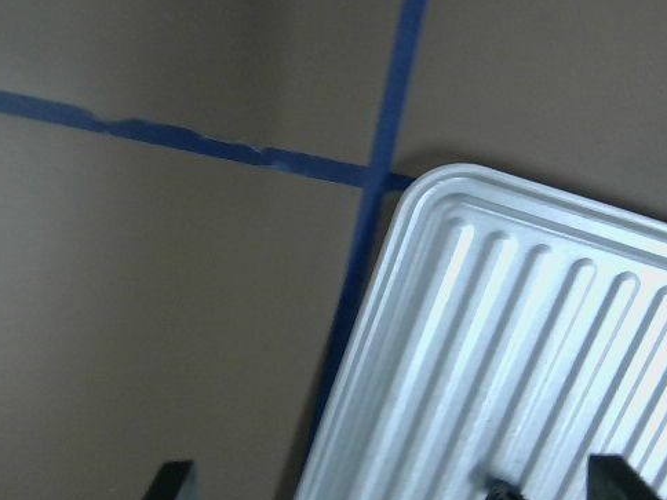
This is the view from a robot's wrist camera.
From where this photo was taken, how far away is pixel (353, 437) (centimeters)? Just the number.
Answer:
32.1
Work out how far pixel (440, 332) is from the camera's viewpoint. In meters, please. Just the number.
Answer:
0.302
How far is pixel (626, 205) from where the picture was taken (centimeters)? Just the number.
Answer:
28.1
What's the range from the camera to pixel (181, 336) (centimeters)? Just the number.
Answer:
31.7
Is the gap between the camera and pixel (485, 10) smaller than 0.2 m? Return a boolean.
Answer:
False
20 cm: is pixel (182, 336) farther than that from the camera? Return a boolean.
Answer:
True
